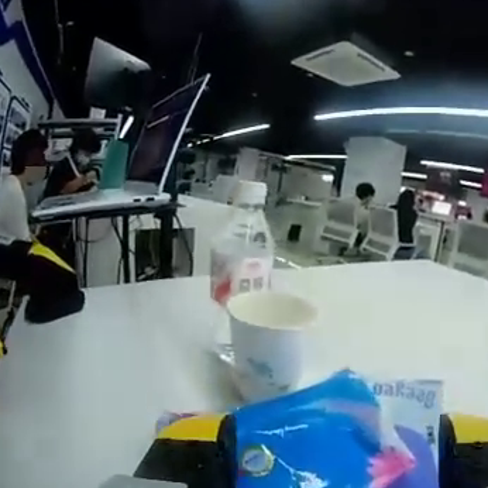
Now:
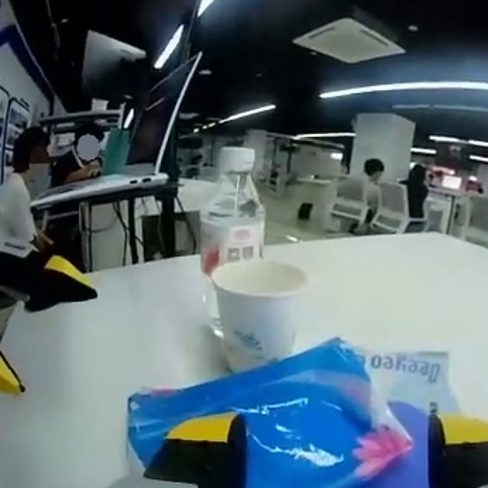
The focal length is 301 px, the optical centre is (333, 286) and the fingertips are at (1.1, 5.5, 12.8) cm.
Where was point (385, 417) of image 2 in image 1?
[392, 439]
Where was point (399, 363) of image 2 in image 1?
[398, 390]
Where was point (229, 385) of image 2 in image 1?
[247, 413]
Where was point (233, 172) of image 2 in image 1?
[246, 205]
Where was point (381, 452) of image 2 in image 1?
[389, 469]
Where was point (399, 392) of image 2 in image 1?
[399, 417]
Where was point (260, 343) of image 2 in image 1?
[272, 371]
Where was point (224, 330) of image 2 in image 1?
[236, 358]
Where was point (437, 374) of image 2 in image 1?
[433, 400]
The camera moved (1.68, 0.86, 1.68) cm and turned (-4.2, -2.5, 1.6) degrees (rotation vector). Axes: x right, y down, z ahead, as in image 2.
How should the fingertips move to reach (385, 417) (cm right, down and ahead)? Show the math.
Same point in image 1: (392, 439)
Lens distortion: too large to triangulate
Depth ≈ 14.7 cm
Right of the camera ≈ 2.7 cm
Down from the camera ≈ 7.0 cm
From the fingertips = (right, down, depth) − fingertips = (2.7, 7.0, 14.7) − (1.1, 5.5, 12.8) = (1.6, 1.5, 1.9) cm
Would closing now pinch that exact spot? no
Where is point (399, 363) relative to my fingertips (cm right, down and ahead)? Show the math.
Same point in image 1: (398, 390)
Lens distortion: too large to triangulate
Depth ≈ 23.2 cm
Right of the camera ≈ 5.3 cm
Down from the camera ≈ 6.2 cm
From the fingertips = (right, down, depth) − fingertips = (5.3, 6.2, 23.2) − (1.1, 5.5, 12.8) = (4.2, 0.7, 10.4) cm
Would closing now pinch that exact spot? no
